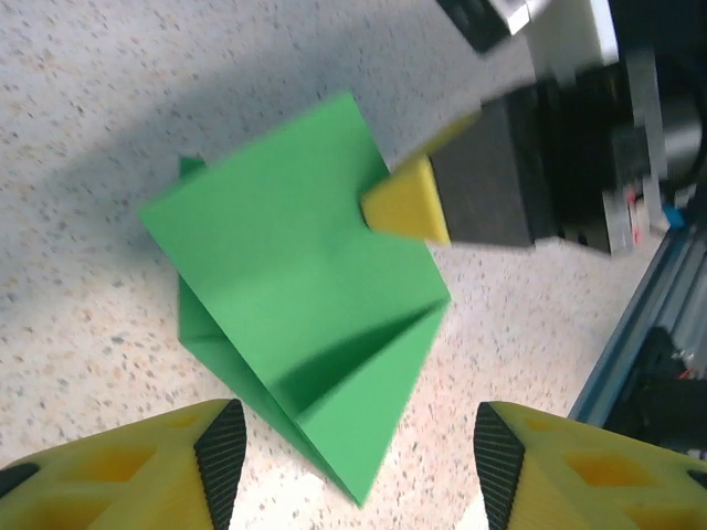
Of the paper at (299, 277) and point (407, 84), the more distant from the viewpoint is point (407, 84).
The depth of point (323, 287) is nineteen centimetres.
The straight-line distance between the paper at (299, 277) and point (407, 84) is twenty-three centimetres.
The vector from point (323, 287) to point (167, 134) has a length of thirteen centimetres.
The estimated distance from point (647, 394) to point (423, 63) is thirty-six centimetres.
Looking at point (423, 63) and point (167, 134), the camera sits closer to point (167, 134).
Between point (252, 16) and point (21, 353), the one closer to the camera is point (21, 353).
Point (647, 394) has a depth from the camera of forty centimetres.
